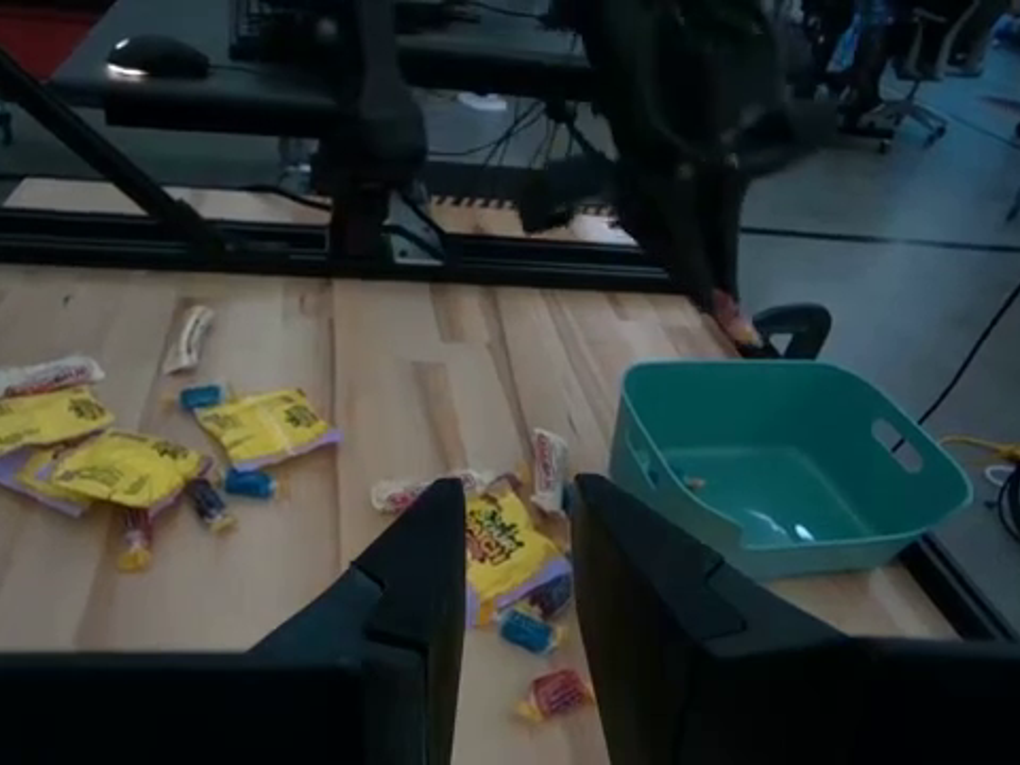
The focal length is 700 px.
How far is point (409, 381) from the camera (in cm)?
56.0
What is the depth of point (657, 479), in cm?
42.1
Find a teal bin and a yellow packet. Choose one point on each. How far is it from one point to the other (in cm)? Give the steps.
Teal bin: at (780, 432), depth ≈ 54.2 cm
Yellow packet: at (49, 417), depth ≈ 45.3 cm
Gap in the image plane ≈ 52.5 cm
Depth gap = 54.2 - 45.3 = 8.9 cm
Straight-line distance = √(gap in the image plane² + depth gap²) = √(52.5² + 8.9²) = 53.2 cm
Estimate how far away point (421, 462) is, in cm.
49.1
